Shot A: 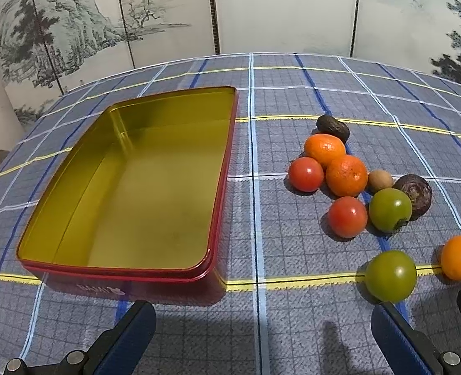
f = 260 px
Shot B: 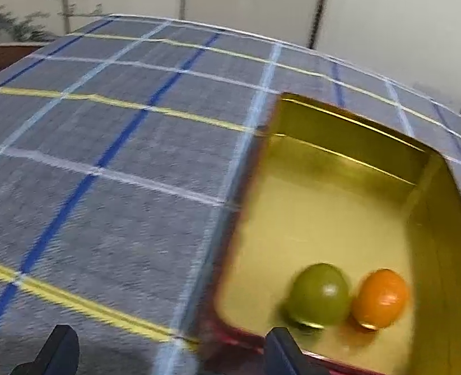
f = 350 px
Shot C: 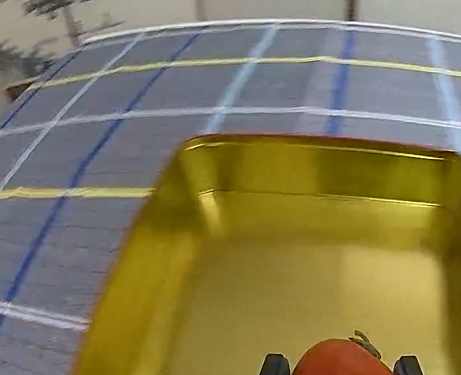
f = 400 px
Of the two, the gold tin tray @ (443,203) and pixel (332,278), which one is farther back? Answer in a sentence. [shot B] The gold tin tray @ (443,203) is deeper.
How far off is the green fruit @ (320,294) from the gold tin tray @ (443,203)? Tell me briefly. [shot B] Looks like 0.185 m.
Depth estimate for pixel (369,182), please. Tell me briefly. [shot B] 0.309 m.
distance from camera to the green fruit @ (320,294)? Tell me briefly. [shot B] Around 0.172 m.
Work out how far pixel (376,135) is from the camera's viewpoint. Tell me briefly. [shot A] Looks like 0.282 m.
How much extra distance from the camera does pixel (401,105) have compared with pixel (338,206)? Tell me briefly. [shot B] 0.217 m more distance.
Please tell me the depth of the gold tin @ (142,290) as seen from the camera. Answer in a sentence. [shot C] The depth is 0.207 m.
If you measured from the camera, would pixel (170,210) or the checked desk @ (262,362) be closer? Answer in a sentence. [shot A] The checked desk @ (262,362) is in front.
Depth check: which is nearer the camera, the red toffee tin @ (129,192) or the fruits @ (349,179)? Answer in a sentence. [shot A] It looks like the fruits is nearer.
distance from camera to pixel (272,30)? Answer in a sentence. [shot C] I'd say 0.503 m.
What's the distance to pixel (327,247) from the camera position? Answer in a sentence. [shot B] Its depth is about 0.240 m.
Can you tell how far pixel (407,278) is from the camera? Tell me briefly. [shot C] 0.202 m or so.
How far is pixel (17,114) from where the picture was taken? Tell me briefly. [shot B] About 0.306 m.
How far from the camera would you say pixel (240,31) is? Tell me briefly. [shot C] Around 0.515 m.
